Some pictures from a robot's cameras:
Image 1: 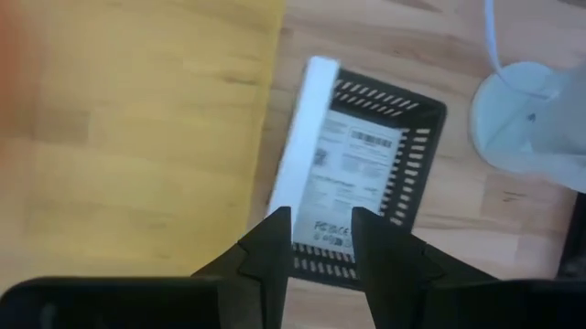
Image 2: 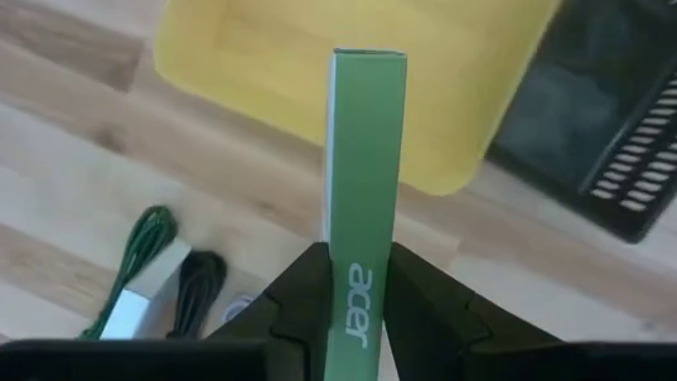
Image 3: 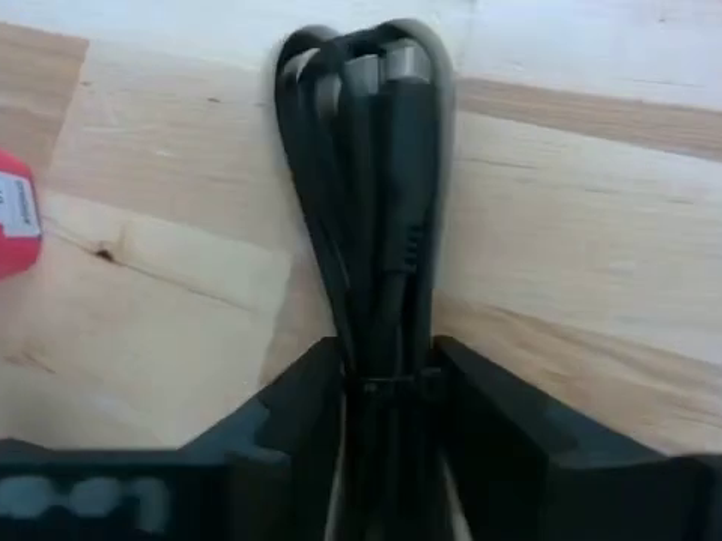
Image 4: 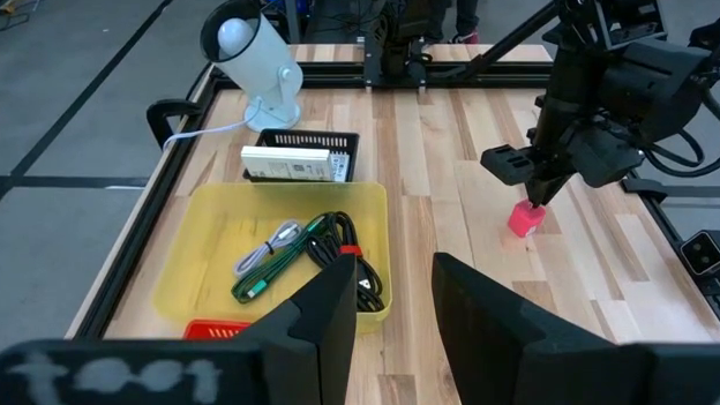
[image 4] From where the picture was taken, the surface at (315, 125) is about 709 mm away.
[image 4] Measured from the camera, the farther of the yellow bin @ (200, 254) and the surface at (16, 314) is the surface at (16, 314).
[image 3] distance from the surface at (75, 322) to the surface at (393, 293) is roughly 80 mm
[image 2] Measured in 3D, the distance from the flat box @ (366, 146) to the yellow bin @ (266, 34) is 218 mm.
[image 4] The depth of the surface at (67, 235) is 1743 mm.
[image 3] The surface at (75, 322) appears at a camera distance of 117 mm.
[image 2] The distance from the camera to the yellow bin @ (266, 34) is 275 mm.
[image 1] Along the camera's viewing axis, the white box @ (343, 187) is 254 mm out.
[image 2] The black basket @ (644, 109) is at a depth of 277 mm.
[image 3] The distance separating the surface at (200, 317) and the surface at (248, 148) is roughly 42 mm.
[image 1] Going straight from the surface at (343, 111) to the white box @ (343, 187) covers 65 mm.
